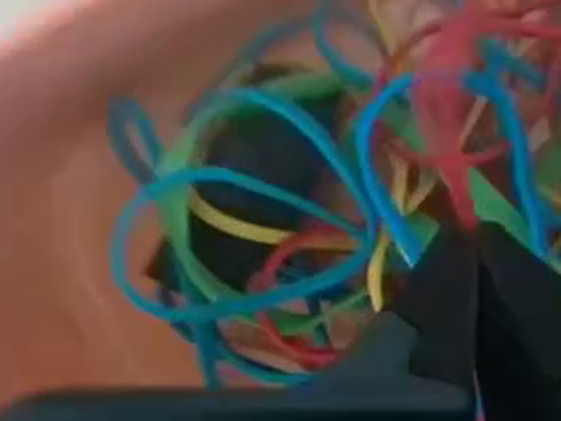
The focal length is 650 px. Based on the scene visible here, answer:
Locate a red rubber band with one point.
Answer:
(450, 128)

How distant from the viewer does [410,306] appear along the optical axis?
75 mm

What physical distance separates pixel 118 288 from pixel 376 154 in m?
0.08

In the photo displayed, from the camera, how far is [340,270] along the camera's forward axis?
146 millimetres

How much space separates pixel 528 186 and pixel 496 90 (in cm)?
2.3

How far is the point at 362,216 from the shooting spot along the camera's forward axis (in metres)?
0.15

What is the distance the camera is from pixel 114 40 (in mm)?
164

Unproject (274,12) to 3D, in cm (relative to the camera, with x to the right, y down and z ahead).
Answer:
(-0.1, -4.8, 15.7)

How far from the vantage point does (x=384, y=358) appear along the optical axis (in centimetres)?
6.4

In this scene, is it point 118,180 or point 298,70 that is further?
point 118,180

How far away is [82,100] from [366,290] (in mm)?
85

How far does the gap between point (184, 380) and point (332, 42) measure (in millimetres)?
93

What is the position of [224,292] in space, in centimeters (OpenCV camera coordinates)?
(-1.2, 1.9, 15.6)

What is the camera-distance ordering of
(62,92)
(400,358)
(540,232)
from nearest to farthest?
(400,358) → (540,232) → (62,92)

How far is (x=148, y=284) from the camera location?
0.17m

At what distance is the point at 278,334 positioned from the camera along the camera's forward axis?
0.510 ft

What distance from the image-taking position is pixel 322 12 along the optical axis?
15.4 cm

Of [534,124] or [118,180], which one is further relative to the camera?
[118,180]
